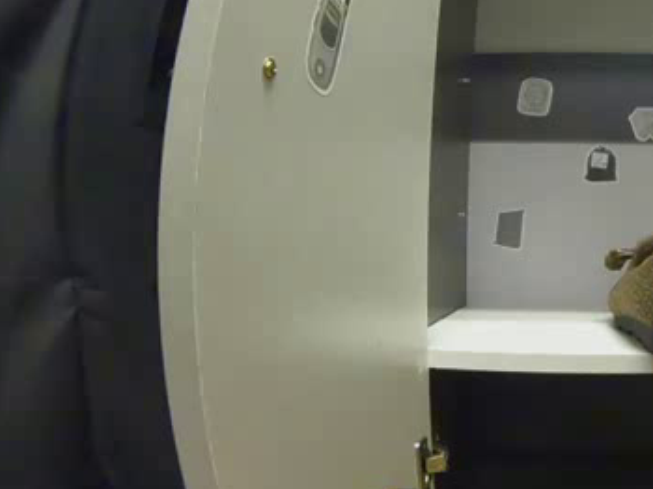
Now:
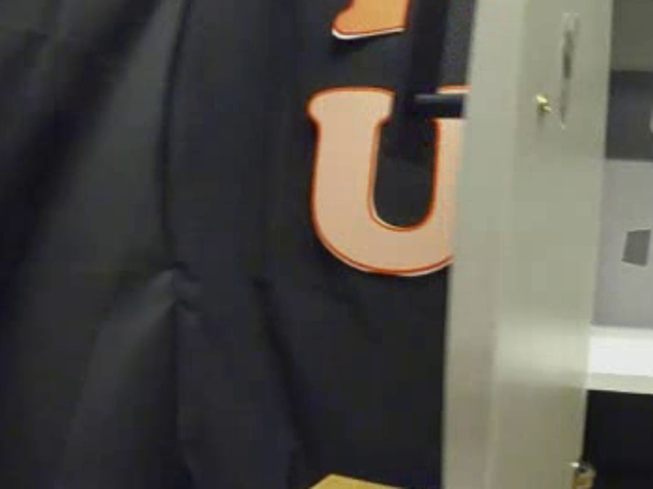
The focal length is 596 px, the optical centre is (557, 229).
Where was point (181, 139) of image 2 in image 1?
[66, 141]
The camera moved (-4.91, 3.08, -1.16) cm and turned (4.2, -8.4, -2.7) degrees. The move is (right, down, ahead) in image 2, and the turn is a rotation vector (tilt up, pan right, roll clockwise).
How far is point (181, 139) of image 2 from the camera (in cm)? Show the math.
Same point in image 1: (66, 141)
Lens distortion: too large to triangulate
Estimated depth ≈ 86.3 cm
